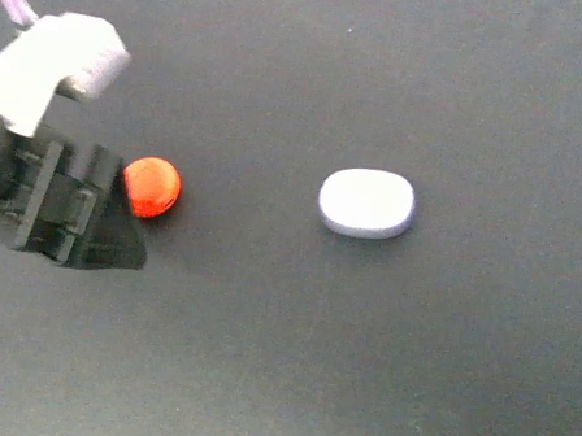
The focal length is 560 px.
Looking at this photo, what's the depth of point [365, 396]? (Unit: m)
Roughly 0.334 m

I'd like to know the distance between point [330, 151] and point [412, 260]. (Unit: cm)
Roughly 10.8 cm

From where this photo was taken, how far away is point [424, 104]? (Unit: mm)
Roughly 448 mm

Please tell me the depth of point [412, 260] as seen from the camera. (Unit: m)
Roughly 0.378 m

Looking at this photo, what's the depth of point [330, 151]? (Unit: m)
Roughly 0.435 m

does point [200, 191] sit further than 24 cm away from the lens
Yes

